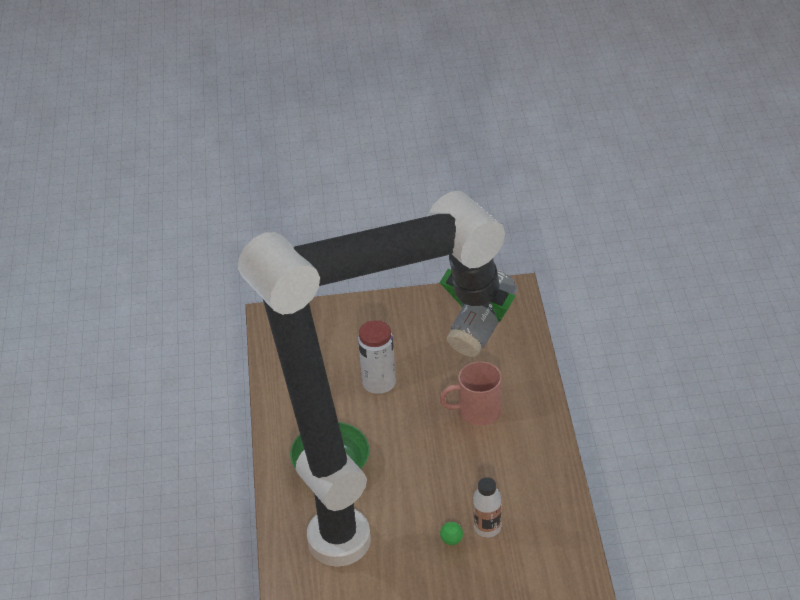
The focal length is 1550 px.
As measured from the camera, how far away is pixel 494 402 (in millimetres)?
2820

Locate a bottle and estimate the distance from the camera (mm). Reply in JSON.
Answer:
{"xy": [487, 508], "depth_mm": 2612}

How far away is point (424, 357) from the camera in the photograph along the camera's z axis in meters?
2.98

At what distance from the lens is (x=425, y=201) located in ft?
14.42

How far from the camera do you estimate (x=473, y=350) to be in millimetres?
2503

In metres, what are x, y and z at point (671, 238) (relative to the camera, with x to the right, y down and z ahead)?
(0.741, -0.168, 4.234)

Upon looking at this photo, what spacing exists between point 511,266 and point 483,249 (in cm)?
188.8

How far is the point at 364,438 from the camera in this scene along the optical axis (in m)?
2.79

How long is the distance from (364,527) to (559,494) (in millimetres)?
352

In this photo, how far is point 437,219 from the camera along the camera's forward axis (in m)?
2.29

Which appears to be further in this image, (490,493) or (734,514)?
(734,514)

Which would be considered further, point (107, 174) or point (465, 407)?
point (107, 174)

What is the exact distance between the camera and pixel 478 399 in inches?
110.31

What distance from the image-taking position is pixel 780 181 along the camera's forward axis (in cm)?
438.3

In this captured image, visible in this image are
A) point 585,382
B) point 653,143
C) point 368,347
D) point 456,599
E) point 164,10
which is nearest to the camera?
point 456,599

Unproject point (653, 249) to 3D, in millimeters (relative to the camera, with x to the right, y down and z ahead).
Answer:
(687, -137, 4206)

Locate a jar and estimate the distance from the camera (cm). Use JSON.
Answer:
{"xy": [377, 357], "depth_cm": 284.4}

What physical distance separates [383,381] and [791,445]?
126.5cm

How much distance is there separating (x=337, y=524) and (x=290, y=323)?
0.50m
